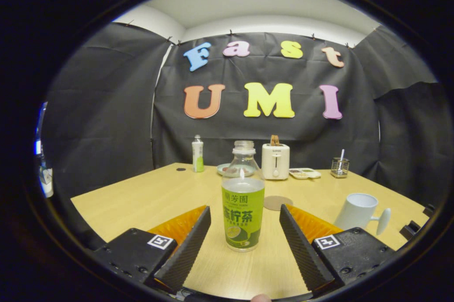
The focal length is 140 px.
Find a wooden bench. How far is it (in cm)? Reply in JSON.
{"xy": [138, 201], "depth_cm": 30.5}
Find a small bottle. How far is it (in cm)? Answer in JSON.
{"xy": [198, 153], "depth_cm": 68.7}
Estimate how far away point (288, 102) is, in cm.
86.2
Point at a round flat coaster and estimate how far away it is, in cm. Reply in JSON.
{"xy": [277, 203], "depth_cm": 38.5}
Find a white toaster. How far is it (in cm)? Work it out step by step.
Location: (275, 161)
Opposite edges: (261, 161), (289, 161)
Apparent span = 289 - 261 = 28 px
True span ≈ 12.1 cm
Distance from the camera = focal length · true span / apparent span = 140 · 12.1 / 28 = 60.5 cm
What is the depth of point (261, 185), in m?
0.173
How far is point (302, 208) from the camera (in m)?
0.338
